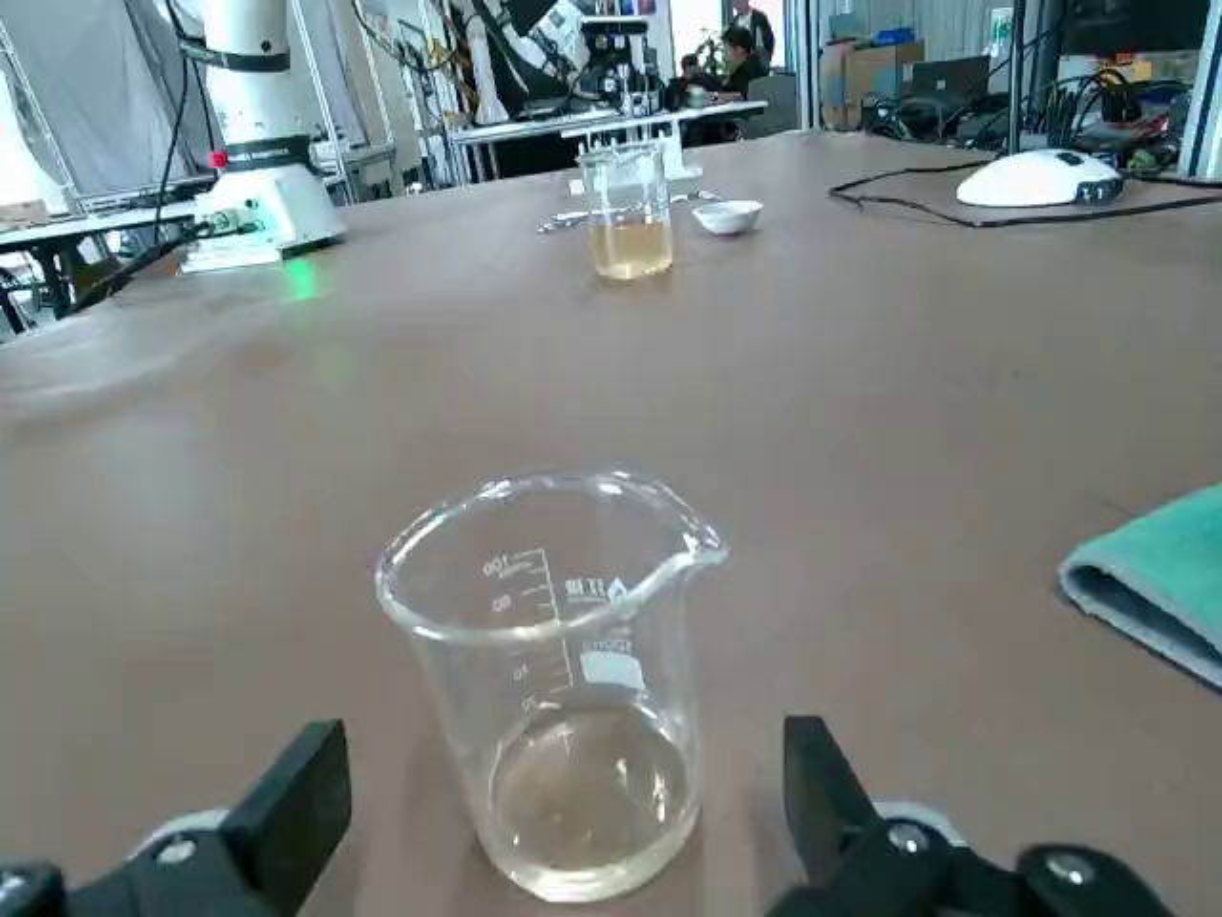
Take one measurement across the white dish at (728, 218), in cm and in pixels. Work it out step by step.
Actual size ≈ 5.8 cm
Edges: (697, 217), (757, 217)
Size in the image = 757 − 697 = 60 px
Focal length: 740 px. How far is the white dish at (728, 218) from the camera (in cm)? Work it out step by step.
Depth = focal length × actual size / size in the image = 740 × 5.8 / 60 = 71.5 cm
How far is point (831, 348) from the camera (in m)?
0.420
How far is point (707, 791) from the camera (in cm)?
17.1
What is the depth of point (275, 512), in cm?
32.9
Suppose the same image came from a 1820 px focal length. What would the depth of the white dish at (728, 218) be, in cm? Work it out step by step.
Depth = focal length × actual size / size in the image = 1820 × 5.8 / 60 = 175.9 cm
